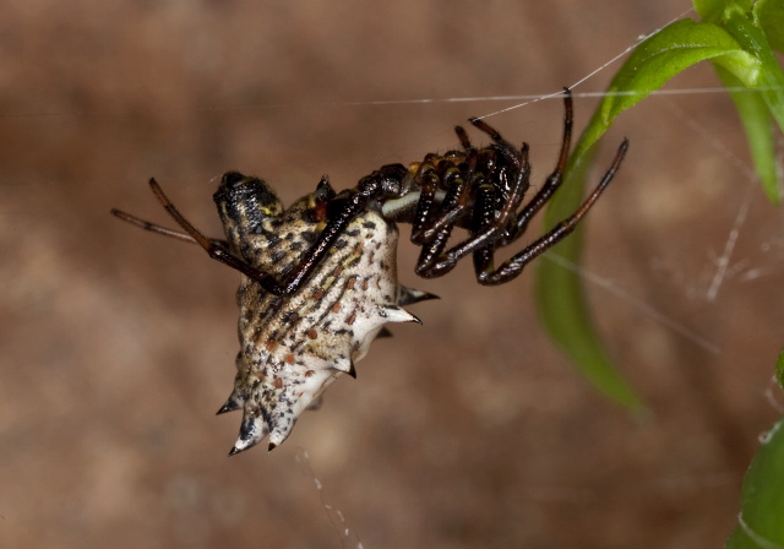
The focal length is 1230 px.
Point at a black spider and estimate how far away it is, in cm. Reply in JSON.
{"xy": [428, 207], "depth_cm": 3.2}
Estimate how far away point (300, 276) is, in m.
0.03
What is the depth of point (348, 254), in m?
0.03
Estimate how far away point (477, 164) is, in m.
0.03
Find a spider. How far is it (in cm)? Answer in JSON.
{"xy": [354, 259], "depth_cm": 3.0}
